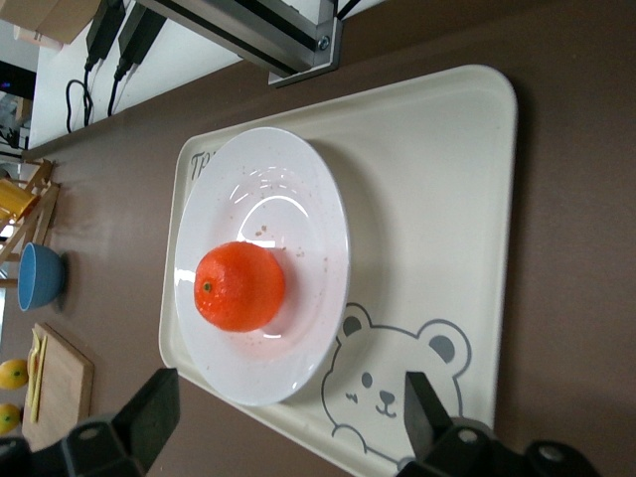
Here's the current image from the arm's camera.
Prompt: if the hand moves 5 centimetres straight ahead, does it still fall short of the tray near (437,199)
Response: yes

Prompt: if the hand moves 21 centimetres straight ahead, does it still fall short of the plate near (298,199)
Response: no

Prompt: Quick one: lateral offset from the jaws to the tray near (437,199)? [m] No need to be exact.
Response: 0.09 metres to the right

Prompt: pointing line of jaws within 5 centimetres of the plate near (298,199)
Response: no

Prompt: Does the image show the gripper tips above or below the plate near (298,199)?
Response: below

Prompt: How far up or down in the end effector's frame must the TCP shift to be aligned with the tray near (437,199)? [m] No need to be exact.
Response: 0.08 metres up

